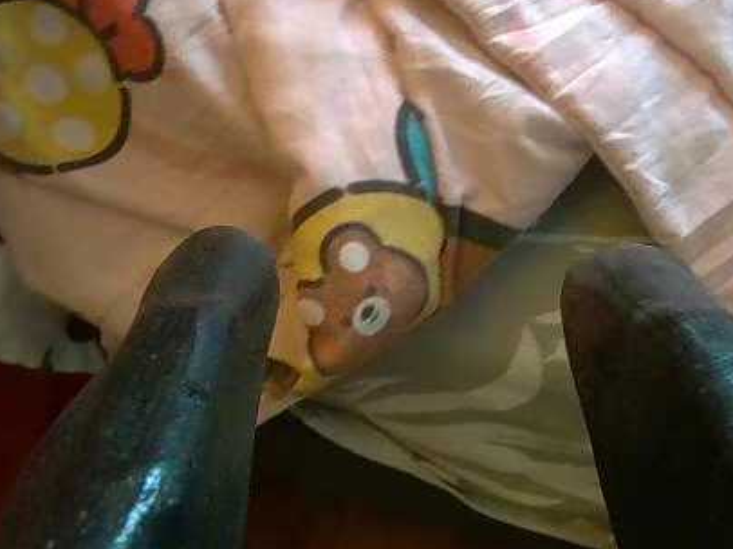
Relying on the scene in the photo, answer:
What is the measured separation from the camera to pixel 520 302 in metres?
0.280

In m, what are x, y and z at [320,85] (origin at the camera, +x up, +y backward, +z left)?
(0.061, -0.228, 0.015)

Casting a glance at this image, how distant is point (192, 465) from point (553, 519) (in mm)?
358

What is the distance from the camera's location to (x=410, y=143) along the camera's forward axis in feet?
0.751

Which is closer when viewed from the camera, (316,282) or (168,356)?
(168,356)

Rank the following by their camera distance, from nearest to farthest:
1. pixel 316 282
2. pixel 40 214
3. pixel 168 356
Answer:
pixel 168 356 < pixel 316 282 < pixel 40 214

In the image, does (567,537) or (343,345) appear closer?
(343,345)

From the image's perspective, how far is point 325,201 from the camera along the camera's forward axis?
22.2 cm

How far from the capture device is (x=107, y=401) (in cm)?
6.2

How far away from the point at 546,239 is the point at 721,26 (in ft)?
0.312

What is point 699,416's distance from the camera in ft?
0.214

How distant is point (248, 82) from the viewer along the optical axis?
230 millimetres

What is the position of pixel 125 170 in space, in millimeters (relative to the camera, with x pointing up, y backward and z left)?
(37, -252, 86)

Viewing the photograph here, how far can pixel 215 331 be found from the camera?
0.232 ft

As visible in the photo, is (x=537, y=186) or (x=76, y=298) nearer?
(x=537, y=186)

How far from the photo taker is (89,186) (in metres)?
0.255

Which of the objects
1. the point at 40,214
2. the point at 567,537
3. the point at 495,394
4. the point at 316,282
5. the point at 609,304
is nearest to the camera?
the point at 609,304

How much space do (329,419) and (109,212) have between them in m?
0.188

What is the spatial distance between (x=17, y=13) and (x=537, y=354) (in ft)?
0.759

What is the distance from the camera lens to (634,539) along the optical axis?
0.083 m

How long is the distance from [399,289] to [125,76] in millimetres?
120

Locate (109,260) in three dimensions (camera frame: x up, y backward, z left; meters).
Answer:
(0.005, -0.261, 0.094)

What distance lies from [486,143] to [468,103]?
0.046ft
